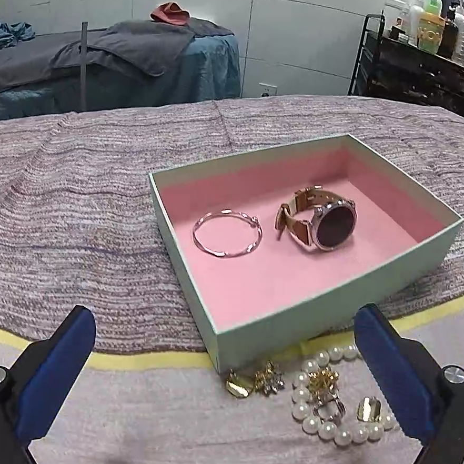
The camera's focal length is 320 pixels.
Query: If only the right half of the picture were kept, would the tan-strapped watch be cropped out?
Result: No
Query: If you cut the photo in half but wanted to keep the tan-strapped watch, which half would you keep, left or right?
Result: Right
